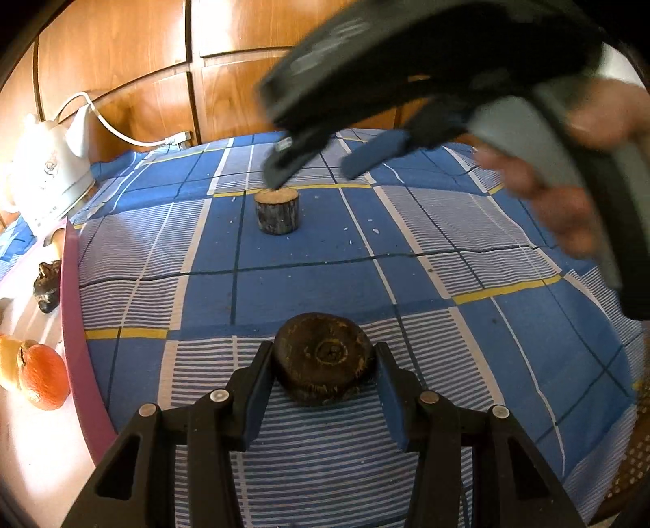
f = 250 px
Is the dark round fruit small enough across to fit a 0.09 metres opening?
Yes
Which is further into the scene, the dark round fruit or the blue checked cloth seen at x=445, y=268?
The blue checked cloth
